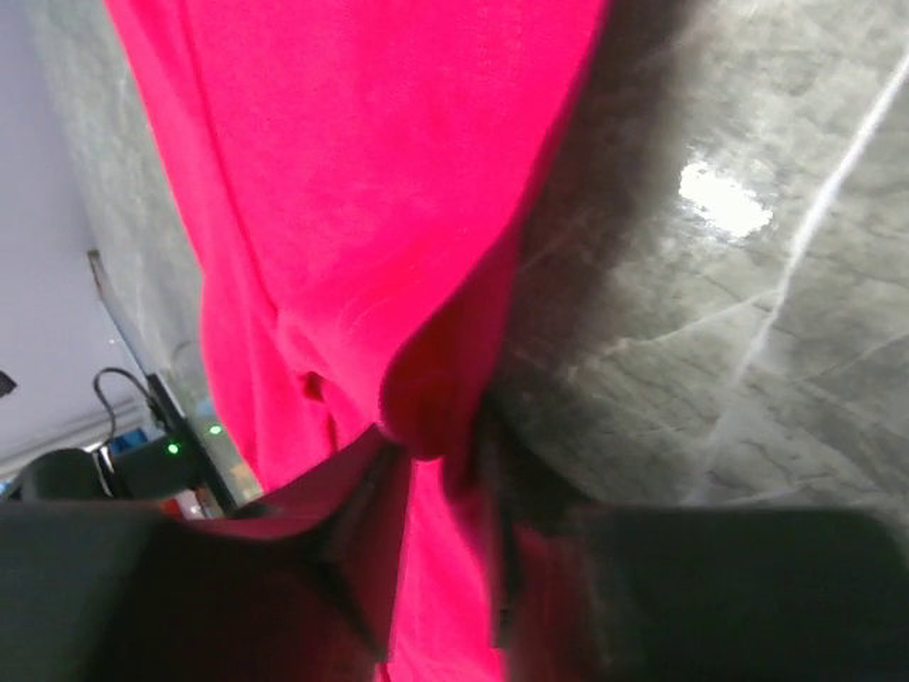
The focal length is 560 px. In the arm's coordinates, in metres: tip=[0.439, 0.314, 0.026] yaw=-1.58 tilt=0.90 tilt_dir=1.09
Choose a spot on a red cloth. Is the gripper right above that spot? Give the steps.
Red cloth: pixel (355, 148)
Where the gripper would land: (471, 394)
Gap right in the picture ≈ -0.037 m
Gap up in the picture ≈ 0.062 m
Picture right, in the arm's axes = (cos(yaw), sin(yaw)) = (cos(-1.58), sin(-1.58)) = (-0.009, -1.000)
Picture up, in the arm's axes = (-sin(yaw), cos(yaw)) = (1.000, -0.009)
Move = gap right · picture right + gap up · picture up = -0.037 · (-0.009, -1.000) + 0.062 · (1.000, -0.009) = (0.062, 0.036) m
Goal = tip + move = (0.439, 0.314) + (0.062, 0.036) = (0.501, 0.350) m
Length of the move = √(0.062² + 0.036²) = 0.072 m
Lined up (within 0.02 m)? 0.072 ≥ 0.02, so no
